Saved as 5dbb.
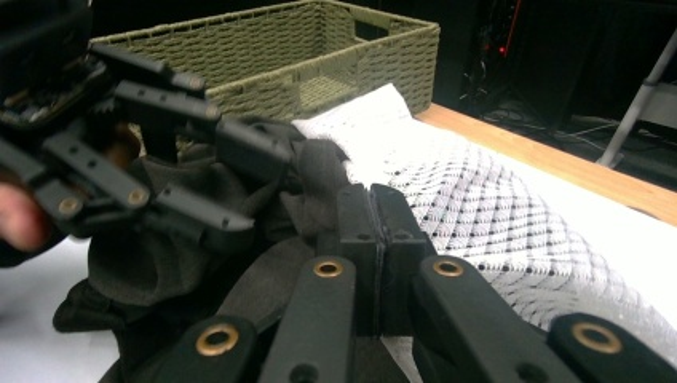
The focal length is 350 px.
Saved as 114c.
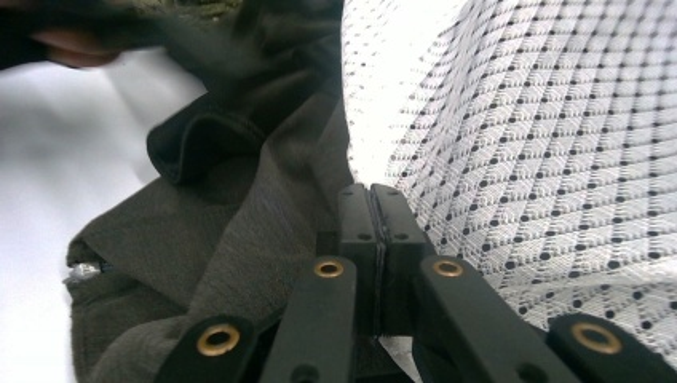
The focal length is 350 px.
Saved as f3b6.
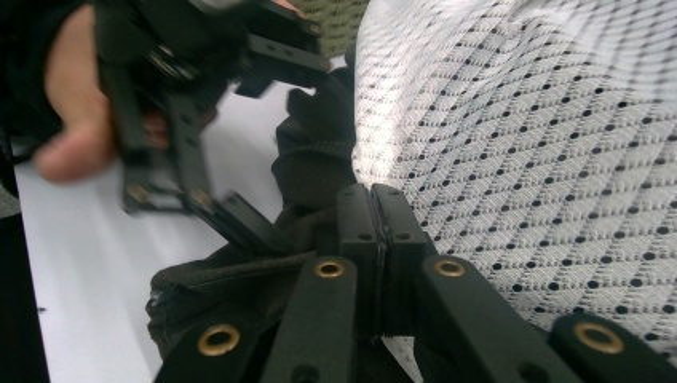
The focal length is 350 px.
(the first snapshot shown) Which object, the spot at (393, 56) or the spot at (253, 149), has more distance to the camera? The spot at (393, 56), I'd say.
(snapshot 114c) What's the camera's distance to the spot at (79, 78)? Close to 29 centimeters.
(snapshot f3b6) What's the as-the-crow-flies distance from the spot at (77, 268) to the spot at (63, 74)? 11 centimeters
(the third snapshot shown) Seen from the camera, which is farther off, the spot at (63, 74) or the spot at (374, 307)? The spot at (63, 74) sits farther back.
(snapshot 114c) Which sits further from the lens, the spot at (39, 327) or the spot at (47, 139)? It's the spot at (47, 139).
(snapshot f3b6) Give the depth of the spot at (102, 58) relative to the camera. I'd say 13 centimeters.
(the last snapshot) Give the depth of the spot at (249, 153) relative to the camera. It's 27 centimeters away.
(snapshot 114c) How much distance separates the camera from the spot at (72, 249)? Close to 19 centimeters.
